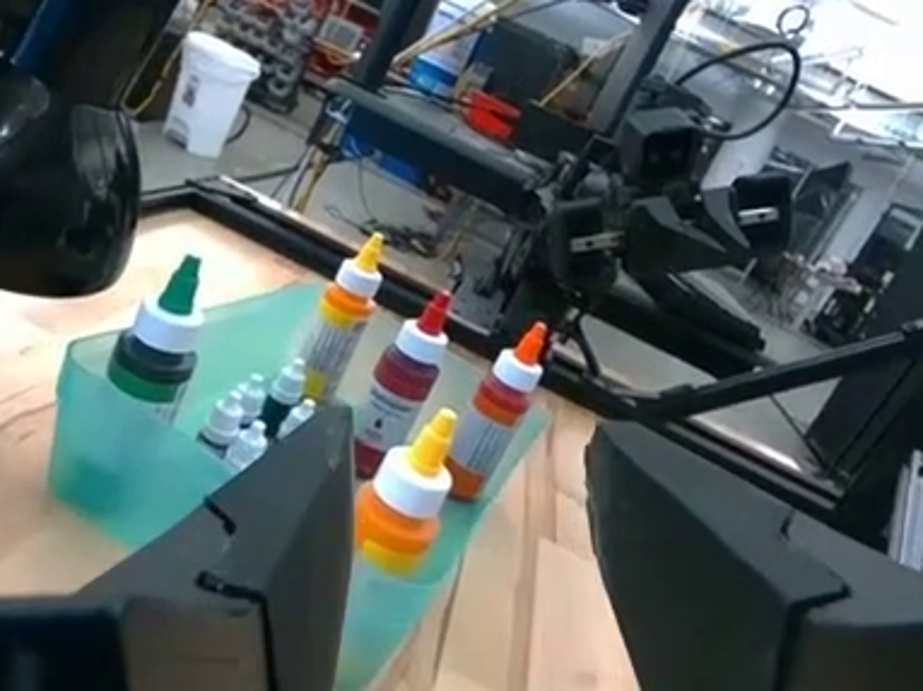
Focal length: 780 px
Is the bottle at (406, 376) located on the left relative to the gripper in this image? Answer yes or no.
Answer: yes
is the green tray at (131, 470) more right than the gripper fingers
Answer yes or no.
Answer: no
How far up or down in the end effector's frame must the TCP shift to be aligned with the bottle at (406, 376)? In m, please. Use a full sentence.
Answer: The TCP, moving up or down in the gripper's own frame to center on the bottle at (406, 376), needs to go 0.138 m down.
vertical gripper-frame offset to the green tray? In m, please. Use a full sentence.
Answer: From the hand camera's perspective, the green tray is offset from the gripper centerline by 0.124 m down.
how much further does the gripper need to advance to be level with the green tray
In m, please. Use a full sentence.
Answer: The forward distance from the fingertips along the gripper's axis to the green tray is 0.192 m.
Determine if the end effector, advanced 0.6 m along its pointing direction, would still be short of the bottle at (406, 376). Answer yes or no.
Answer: no
